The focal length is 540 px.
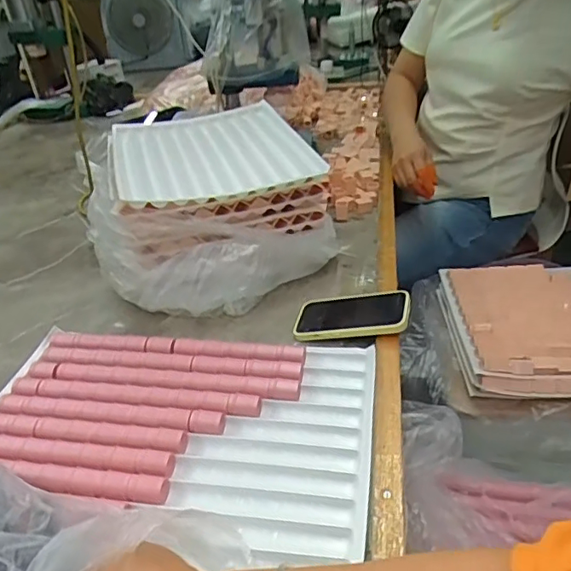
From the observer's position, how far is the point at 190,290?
2.535 feet

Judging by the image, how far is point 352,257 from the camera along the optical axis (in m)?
0.899

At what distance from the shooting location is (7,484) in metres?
0.457

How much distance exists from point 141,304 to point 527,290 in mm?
717

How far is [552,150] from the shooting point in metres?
1.231

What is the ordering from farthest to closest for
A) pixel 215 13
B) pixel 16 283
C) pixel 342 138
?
pixel 342 138 → pixel 215 13 → pixel 16 283

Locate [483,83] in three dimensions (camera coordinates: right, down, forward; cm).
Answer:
(39.0, -39.7, 107.3)

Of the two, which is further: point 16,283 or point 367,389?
point 16,283

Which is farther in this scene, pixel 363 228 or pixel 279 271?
pixel 363 228

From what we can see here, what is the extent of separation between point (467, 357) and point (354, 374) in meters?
0.347

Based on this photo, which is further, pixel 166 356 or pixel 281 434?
pixel 166 356

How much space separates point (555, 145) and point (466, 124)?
25.7 centimetres

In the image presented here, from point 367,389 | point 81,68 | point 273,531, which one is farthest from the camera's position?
point 81,68

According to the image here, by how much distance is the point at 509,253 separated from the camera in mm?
1274

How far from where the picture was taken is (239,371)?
654mm

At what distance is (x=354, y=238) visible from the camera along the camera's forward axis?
95.3 cm

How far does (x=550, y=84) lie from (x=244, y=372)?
846mm

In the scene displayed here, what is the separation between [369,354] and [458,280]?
46.0 centimetres

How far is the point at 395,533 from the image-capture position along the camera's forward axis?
1.522 feet

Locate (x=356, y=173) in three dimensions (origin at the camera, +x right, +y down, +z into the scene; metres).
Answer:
(0.143, -0.225, 1.093)

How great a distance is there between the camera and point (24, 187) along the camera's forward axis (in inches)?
50.78

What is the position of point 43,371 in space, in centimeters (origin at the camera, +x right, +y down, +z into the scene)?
(-30.1, 10.7, 68.0)

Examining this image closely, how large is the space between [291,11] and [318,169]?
47.7 centimetres
